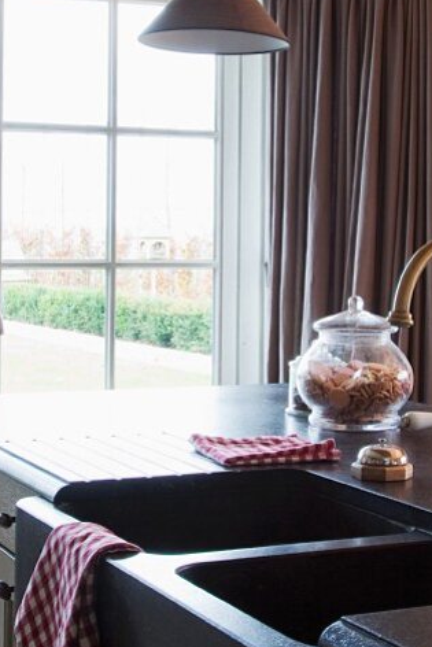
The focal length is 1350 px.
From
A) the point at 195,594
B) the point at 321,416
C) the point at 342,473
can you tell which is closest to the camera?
the point at 195,594

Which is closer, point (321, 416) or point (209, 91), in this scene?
point (321, 416)

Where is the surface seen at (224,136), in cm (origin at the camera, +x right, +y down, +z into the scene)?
(3, -70, 500)

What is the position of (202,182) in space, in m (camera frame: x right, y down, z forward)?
(-0.05, -0.52, 4.99)

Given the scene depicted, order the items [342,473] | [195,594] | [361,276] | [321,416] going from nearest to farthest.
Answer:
[195,594] < [342,473] < [321,416] < [361,276]

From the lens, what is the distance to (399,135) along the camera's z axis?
459 centimetres

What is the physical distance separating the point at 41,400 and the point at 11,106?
2014 mm

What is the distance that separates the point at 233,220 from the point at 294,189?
1.32ft

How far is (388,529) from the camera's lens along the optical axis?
2.01 metres

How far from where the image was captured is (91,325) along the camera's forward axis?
191 inches

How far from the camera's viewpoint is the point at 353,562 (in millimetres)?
1788

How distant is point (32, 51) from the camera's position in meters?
4.69

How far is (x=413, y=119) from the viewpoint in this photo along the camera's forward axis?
4.60m

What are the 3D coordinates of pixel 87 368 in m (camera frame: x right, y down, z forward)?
(-0.46, 0.16, 4.85)

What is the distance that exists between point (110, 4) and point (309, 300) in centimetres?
129

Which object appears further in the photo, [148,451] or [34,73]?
[34,73]

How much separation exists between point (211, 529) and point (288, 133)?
8.67 ft

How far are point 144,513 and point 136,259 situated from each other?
2797mm

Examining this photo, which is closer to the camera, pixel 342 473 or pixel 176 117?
pixel 342 473

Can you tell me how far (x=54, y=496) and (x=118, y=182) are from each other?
2.93m

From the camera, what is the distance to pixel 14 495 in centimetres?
224

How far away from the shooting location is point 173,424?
2.66 metres

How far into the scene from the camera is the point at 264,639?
133cm
